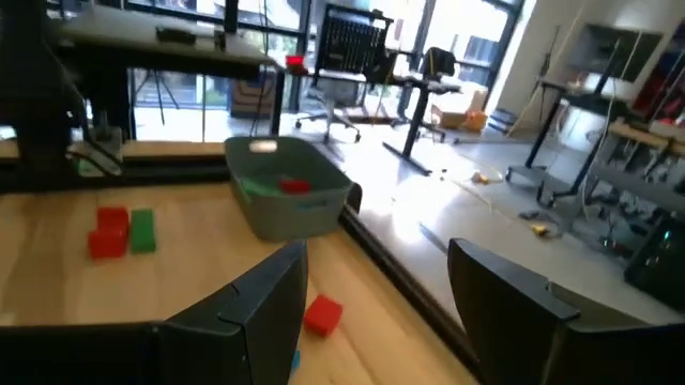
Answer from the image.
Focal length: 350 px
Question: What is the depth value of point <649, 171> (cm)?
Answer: 242.7 cm

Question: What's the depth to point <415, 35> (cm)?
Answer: 380.2 cm

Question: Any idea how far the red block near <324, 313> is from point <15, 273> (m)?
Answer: 0.304 m

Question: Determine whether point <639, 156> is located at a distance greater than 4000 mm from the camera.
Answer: No

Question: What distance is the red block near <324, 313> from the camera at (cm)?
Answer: 34.5 cm

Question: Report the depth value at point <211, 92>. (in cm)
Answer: 321.5 cm

